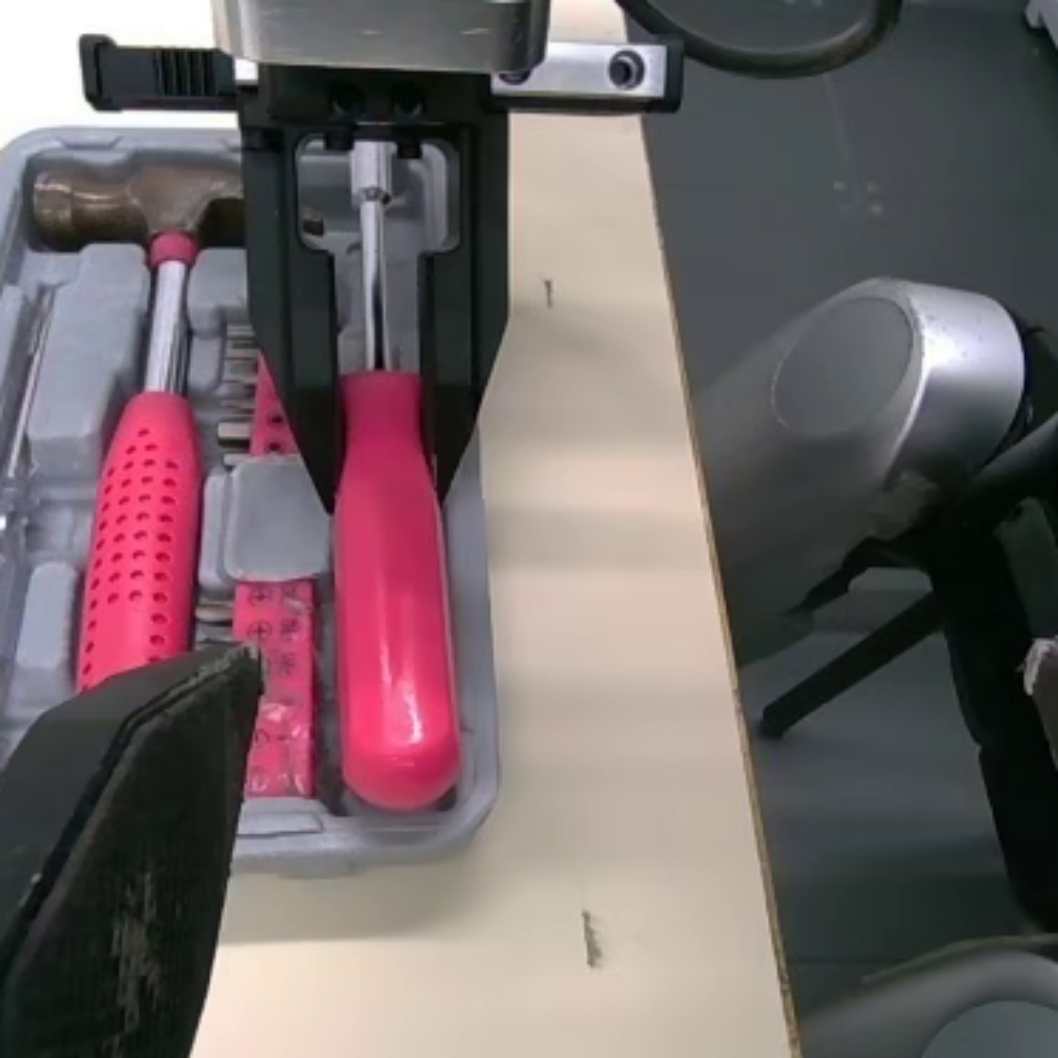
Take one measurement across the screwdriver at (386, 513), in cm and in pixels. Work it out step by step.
Physical size ≈ 12.3 cm
Opposite edges: (363, 142), (405, 811)
Size in the image = √((405 - 363)² + (811 - 142)²) = 670 px
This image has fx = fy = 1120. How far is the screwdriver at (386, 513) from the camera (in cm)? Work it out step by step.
Depth = focal length × physical size / size in the image = 1120 × 12.3 / 670 = 20.6 cm
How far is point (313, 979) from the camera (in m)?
0.201
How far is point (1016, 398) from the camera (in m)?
0.375
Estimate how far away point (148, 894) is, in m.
0.072
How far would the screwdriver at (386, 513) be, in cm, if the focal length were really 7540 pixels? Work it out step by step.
Depth = focal length × physical size / size in the image = 7540 × 12.3 / 670 = 138.4 cm
